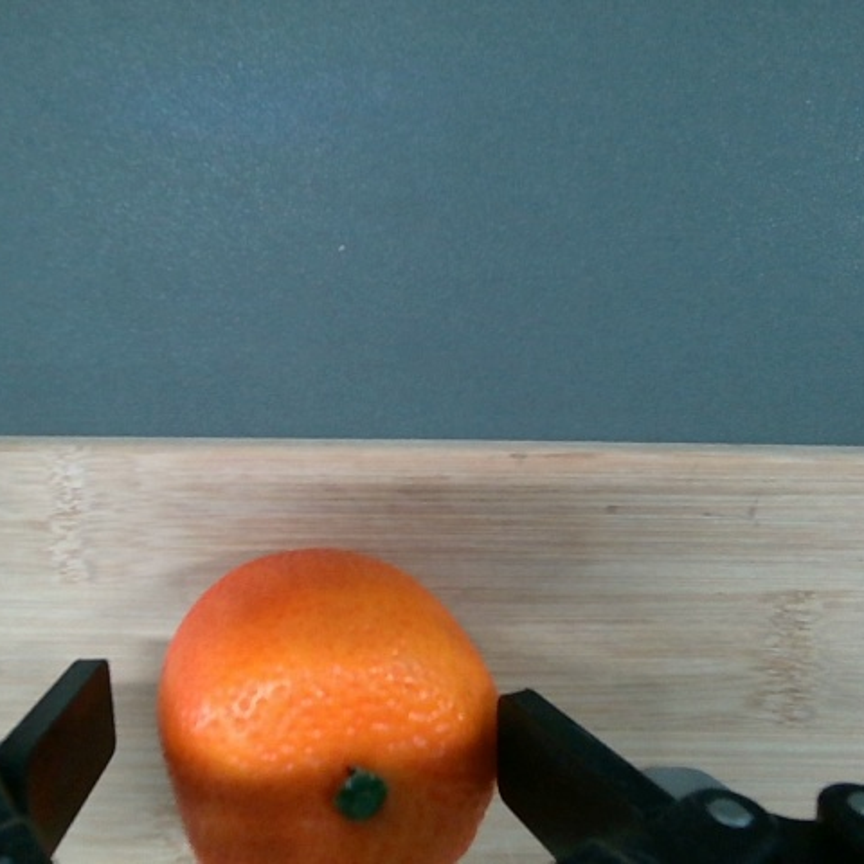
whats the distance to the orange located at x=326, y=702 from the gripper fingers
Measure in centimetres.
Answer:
Roughly 4.4 cm.
